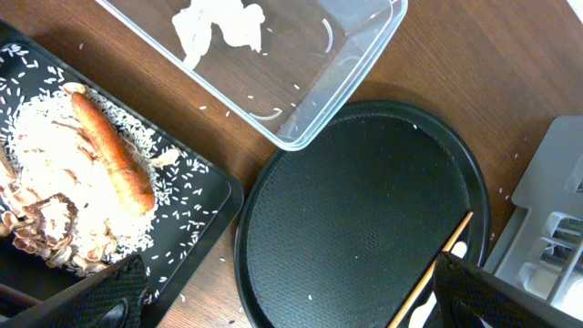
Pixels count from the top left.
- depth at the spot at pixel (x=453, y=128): 39.2 cm
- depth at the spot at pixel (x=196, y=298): 33.7 cm
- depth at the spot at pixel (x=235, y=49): 32.1 cm
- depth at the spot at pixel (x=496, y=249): 44.7 cm
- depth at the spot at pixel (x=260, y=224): 34.6 cm
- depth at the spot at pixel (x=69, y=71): 27.4 cm
